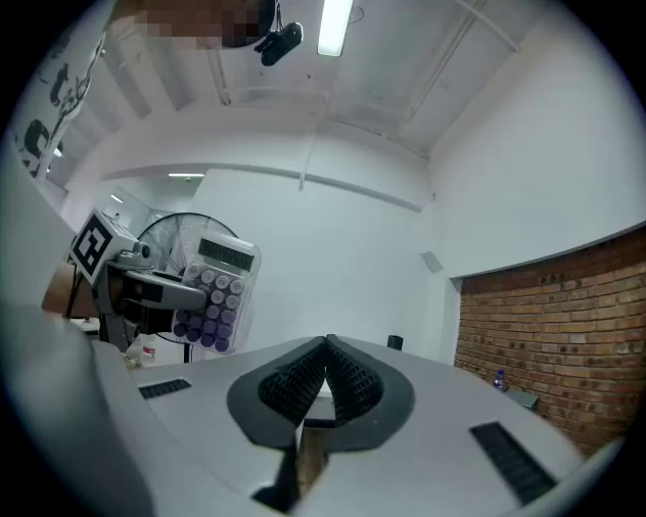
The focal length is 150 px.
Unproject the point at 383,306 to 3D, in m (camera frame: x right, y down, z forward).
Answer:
(0.531, 0.417, 1.268)

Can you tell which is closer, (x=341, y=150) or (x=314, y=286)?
(x=314, y=286)

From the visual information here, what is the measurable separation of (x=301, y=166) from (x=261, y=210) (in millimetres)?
619

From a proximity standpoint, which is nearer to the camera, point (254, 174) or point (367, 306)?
point (367, 306)

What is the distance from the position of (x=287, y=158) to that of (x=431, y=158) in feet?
6.195

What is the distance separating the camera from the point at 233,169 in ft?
4.553

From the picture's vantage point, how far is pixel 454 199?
49.78 inches

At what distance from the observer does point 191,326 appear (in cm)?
14.0

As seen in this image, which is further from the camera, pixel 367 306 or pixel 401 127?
pixel 401 127

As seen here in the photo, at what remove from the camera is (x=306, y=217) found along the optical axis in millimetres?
1366

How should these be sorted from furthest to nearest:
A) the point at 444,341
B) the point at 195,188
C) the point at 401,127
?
the point at 401,127, the point at 195,188, the point at 444,341

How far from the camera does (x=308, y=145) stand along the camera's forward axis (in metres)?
1.510

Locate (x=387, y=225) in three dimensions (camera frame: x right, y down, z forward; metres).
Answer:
(0.656, -0.336, 1.473)

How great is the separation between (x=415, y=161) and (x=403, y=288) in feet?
5.668

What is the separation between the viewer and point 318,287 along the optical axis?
4.046 feet

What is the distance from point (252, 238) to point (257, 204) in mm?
337

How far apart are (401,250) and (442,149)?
1.517m

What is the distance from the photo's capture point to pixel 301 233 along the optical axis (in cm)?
132.1

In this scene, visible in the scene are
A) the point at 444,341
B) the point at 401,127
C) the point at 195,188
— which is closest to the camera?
the point at 444,341

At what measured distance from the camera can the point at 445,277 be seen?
125.5 cm

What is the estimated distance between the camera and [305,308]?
1181mm

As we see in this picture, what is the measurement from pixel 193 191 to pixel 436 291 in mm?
2758

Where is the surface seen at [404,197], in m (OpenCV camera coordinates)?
(0.894, -0.670, 1.518)
